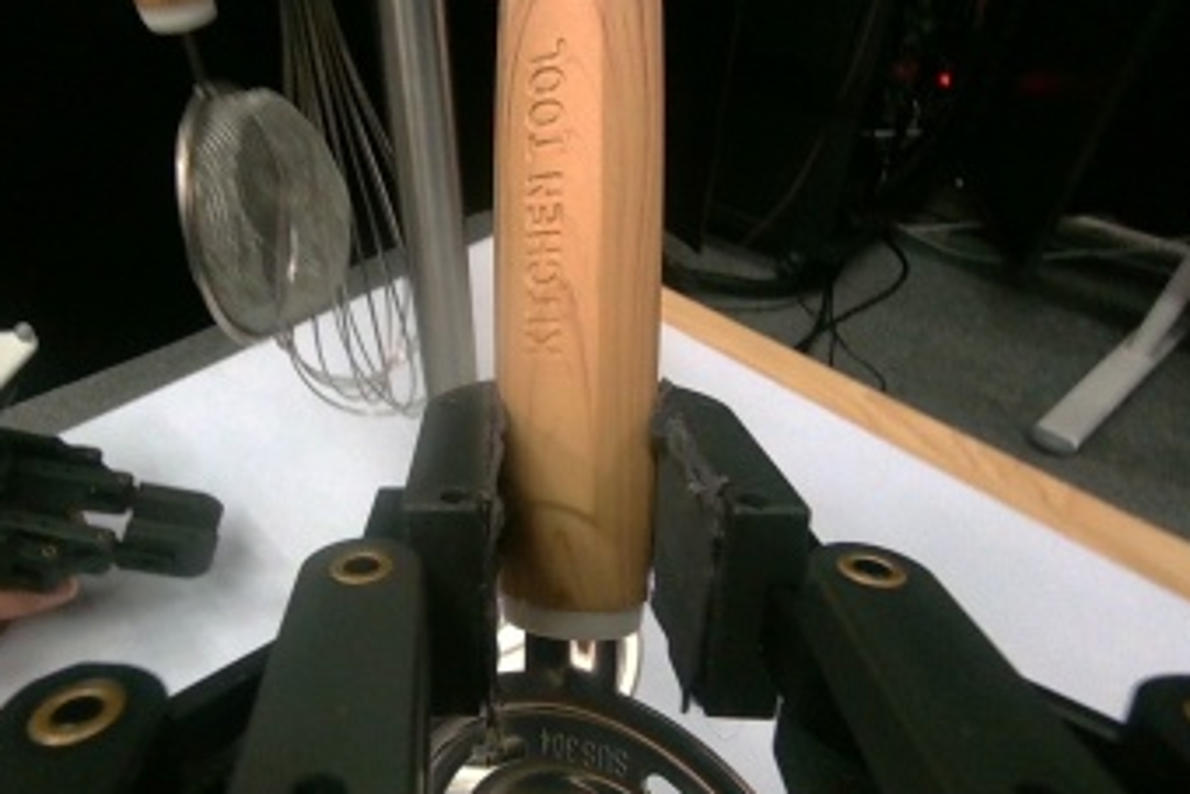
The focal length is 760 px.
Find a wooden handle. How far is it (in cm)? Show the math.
Position in the image: (575, 43)
Opposite edges: (498, 318), (656, 318)
Size in the image = 656 - 498 = 158 px
True size: about 2.0 cm
Depth = focal length * true size / size in the image = 760 * 2.0 / 158 = 9.6 cm
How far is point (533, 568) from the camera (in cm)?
9.7
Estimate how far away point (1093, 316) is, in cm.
153.0
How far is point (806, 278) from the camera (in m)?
1.656
